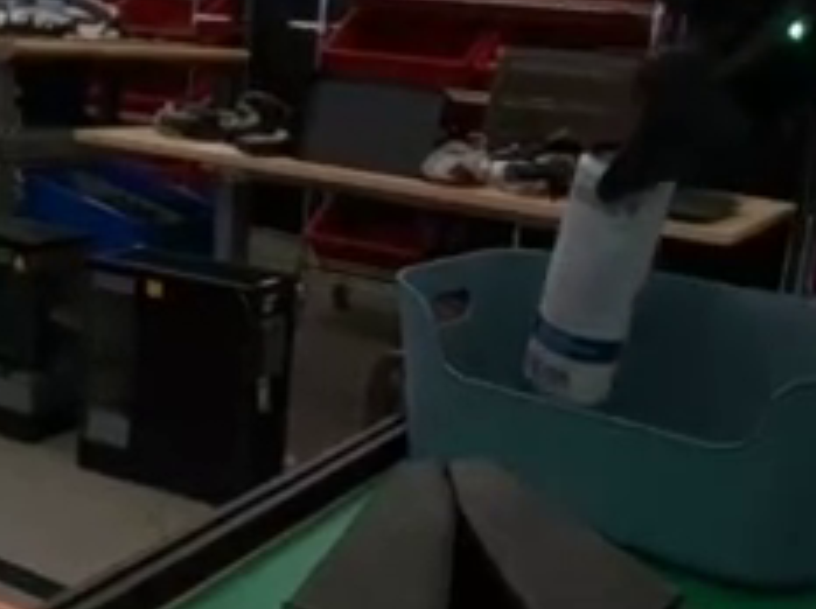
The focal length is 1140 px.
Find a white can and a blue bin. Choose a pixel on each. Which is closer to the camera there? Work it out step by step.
White can: pixel (607, 239), depth ≈ 59.8 cm
Blue bin: pixel (716, 467), depth ≈ 54.3 cm
Comparison: 54.3 < 59.8
Closer to the camera: blue bin
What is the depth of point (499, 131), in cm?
312.9
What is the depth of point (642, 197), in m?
0.584
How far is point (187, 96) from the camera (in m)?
3.777
